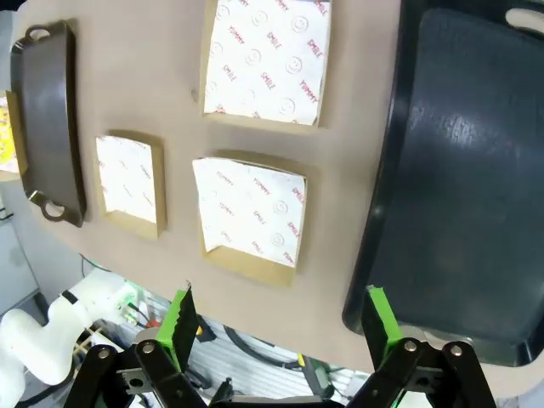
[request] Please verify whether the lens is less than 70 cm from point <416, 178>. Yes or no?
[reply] Yes
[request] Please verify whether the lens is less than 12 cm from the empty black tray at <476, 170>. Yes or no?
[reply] No
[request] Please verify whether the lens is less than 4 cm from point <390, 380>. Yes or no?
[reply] No
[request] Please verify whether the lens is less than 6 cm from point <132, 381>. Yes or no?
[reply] No
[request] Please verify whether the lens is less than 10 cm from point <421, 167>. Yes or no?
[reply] No
